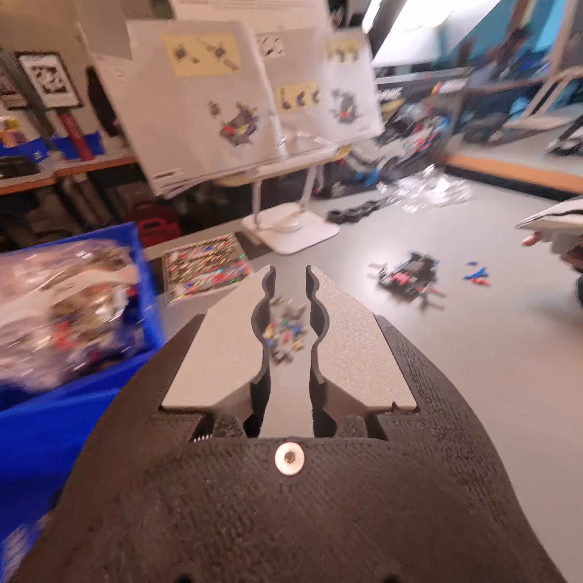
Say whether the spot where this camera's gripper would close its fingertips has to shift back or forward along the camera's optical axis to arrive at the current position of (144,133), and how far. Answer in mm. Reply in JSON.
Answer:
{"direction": "forward", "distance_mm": 192}

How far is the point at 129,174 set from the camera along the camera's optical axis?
56.46 inches

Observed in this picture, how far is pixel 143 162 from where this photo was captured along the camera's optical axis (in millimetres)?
355

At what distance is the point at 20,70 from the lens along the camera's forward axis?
1.635m

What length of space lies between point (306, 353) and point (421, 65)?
2.613 feet

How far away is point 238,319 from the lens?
0.305ft

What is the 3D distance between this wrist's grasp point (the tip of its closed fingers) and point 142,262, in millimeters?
321

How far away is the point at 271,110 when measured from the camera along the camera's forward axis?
0.423 meters

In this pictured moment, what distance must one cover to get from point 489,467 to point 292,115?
1.782 ft

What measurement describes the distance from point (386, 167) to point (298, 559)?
32.56 inches

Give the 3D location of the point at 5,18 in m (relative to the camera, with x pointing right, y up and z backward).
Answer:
(-3.434, 3.288, -2.941)

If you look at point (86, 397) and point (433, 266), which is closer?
point (86, 397)

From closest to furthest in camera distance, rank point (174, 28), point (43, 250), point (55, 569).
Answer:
point (55, 569), point (174, 28), point (43, 250)

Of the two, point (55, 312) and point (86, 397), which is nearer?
point (86, 397)

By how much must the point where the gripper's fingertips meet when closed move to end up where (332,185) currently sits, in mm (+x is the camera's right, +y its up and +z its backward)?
(116, 285, -540)

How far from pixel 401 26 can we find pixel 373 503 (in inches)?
35.88

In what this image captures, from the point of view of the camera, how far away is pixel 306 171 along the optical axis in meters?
0.726

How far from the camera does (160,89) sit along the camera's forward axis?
338mm

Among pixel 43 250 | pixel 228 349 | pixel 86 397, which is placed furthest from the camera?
pixel 43 250

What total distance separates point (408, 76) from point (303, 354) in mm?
779

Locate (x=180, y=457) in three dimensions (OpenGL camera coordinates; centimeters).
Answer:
(-2.3, -3.4, -5.0)

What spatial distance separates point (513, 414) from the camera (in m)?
0.266

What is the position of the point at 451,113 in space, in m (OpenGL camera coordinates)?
(0.440, 0.489, -0.671)

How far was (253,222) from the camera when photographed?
635 millimetres

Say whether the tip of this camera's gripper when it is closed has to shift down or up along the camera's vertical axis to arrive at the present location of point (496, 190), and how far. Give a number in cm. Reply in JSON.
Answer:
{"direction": "up", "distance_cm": 27.2}

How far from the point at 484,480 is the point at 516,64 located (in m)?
4.416

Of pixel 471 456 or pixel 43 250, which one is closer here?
pixel 471 456
